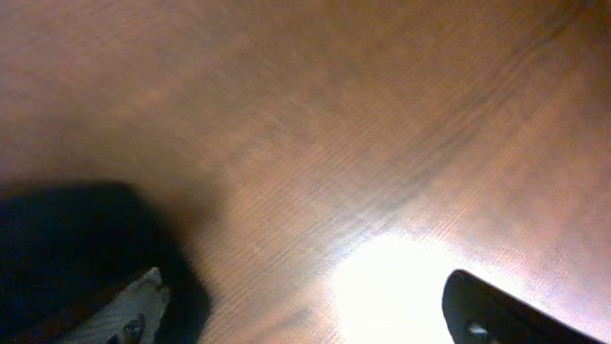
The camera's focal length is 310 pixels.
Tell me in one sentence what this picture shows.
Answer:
A blurry close-up shows a brown, wood-like surface with a bright glare near the bottom, a dark shape at the left, and dark gripper tips at the lower edge.
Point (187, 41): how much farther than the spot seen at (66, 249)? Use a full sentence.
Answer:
The extra depth of point (187, 41) over the spot seen at (66, 249) is 1.1 inches.
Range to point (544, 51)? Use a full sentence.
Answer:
The estimated depth of point (544, 51) from the camera is 9.7 inches.
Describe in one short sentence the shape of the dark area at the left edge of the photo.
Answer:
It is a blurry, irregular shape with a rounded upper corner.
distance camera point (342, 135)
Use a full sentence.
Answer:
The image puts point (342, 135) at a depth of 7.2 inches.
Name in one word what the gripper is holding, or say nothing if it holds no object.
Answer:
Nothing
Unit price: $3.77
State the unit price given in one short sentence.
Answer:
The unit price is $3.77.
